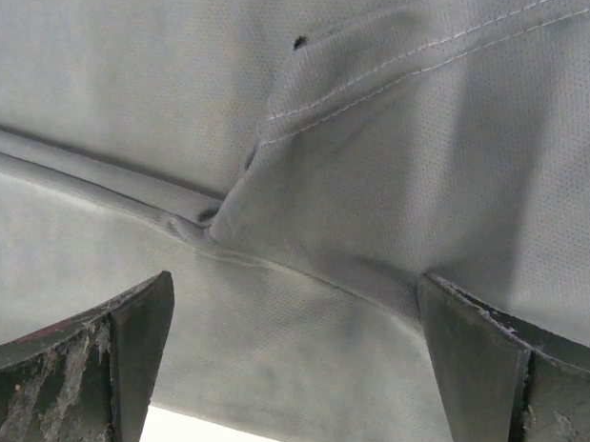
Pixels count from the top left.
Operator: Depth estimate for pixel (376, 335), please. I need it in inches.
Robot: I'd say 6 inches.
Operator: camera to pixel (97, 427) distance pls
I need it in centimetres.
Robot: That's 9 centimetres.
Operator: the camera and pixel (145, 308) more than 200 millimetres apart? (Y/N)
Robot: N
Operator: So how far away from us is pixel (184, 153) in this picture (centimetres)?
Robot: Pixel (184, 153) sits about 16 centimetres away.
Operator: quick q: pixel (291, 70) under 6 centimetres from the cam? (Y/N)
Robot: N
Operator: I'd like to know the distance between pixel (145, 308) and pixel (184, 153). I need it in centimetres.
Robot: The distance is about 6 centimetres.
